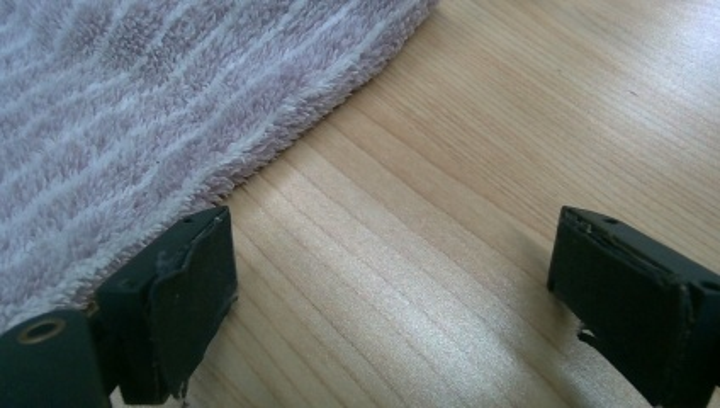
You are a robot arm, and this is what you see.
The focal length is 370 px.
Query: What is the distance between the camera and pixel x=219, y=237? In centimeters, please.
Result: Approx. 8.2 centimeters
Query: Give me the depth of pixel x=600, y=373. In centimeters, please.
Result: Approx. 9.1 centimeters
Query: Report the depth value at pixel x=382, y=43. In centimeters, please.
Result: Approx. 13.2 centimeters
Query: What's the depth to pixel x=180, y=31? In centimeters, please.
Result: Approx. 13.2 centimeters
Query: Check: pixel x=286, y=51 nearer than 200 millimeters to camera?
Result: Yep
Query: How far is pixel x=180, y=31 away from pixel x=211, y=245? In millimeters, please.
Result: Approx. 95 millimeters
